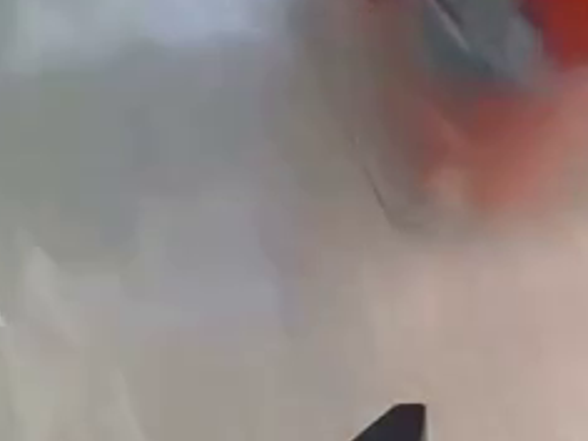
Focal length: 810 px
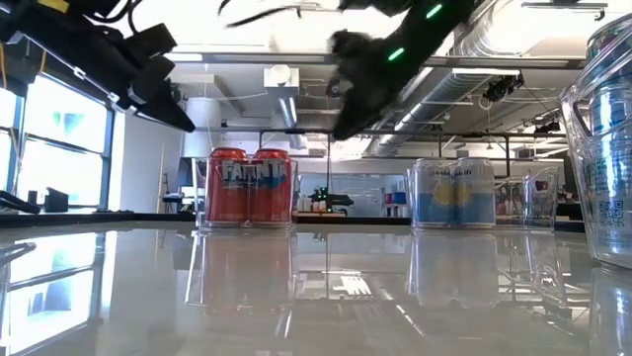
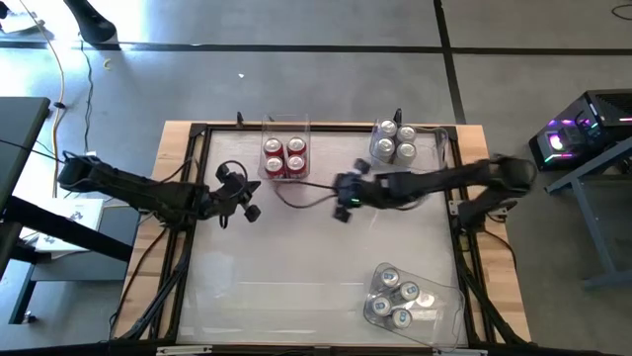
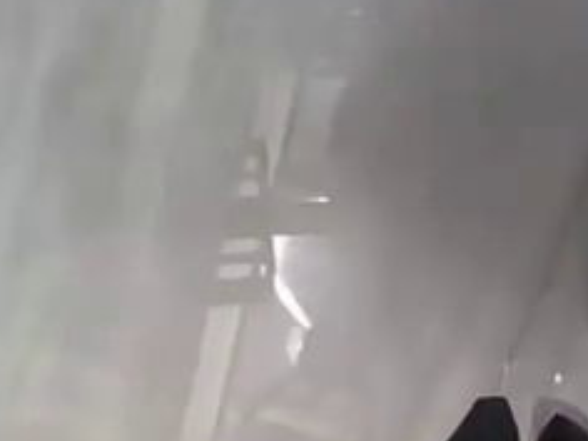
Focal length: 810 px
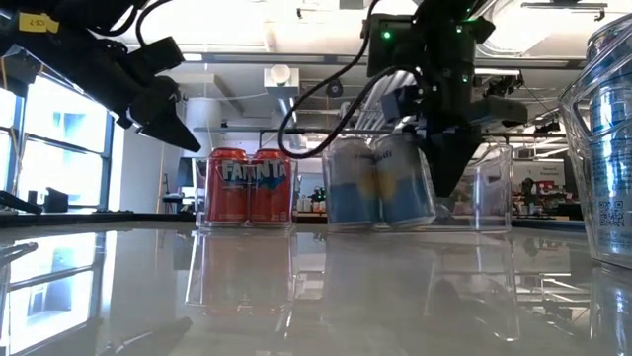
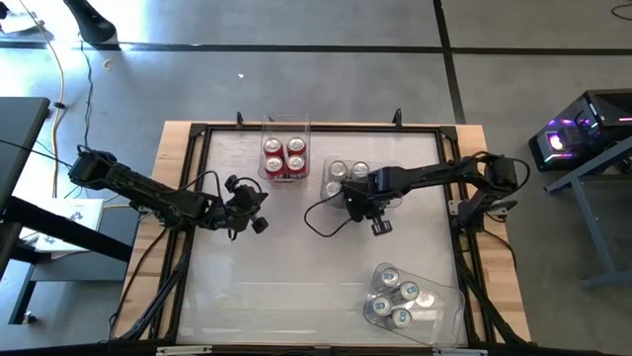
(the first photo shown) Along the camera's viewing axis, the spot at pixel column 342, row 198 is 11.1 inches out.
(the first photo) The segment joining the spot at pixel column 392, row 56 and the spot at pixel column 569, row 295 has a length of 4.5 inches.
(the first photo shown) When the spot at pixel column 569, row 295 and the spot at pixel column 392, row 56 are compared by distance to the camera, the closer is the spot at pixel column 569, row 295.
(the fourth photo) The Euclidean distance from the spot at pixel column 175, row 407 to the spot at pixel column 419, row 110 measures 2.9 inches.
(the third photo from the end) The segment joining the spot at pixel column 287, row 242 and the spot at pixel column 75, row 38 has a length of 2.0 inches.
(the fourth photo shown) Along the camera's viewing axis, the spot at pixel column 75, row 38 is 6.0 inches out.
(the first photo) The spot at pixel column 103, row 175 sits 10.9 inches from the camera.
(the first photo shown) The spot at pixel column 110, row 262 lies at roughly 10.3 inches from the camera.
